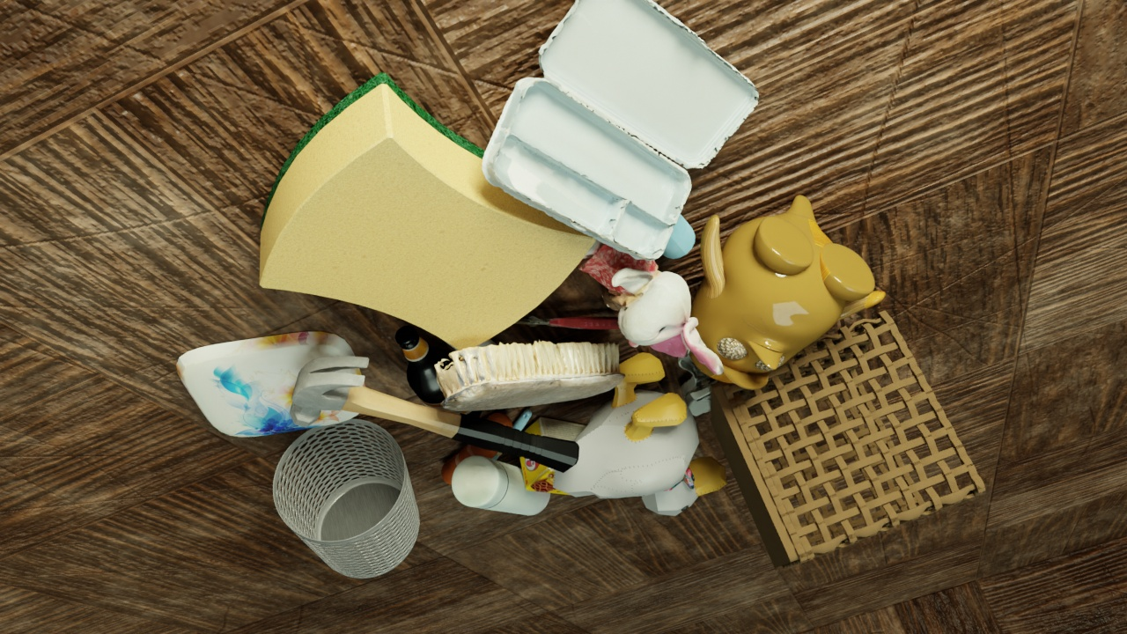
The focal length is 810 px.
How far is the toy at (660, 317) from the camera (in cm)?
80.2
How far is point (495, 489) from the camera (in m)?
1.086
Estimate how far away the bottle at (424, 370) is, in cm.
91.8
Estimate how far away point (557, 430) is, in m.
1.093
